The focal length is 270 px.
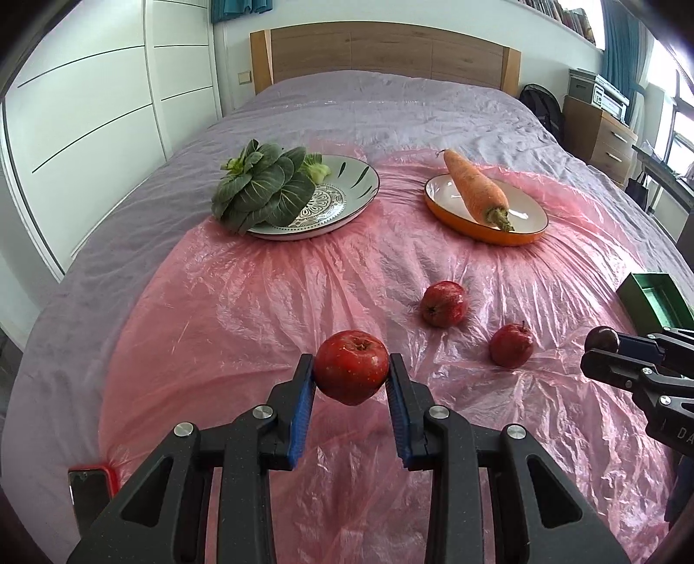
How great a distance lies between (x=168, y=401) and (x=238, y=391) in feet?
0.172

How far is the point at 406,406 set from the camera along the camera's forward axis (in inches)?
3.19

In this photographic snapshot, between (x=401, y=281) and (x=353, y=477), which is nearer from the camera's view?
(x=353, y=477)

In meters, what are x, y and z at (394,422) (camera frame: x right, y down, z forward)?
(0.017, 0.047, 0.088)

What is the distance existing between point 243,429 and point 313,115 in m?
0.805

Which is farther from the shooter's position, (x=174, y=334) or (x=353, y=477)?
(x=174, y=334)

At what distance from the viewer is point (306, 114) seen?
2.166ft

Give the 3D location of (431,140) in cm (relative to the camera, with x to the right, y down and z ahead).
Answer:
(17.7, -32.3, 48.0)

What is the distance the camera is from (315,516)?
0.101 meters

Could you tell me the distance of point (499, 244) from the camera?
0.831 ft

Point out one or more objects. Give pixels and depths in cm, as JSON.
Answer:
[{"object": "pink plastic sheet", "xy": [260, 304], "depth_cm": 18.8}, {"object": "red apple", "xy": [351, 367], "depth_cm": 9.8}]

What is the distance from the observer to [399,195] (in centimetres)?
32.5

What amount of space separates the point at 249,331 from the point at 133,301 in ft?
0.474

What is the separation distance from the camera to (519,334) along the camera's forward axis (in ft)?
0.511

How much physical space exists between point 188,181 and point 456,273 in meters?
0.434

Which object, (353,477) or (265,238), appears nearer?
(353,477)

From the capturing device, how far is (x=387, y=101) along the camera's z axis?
80.8 centimetres

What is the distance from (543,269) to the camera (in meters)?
0.223
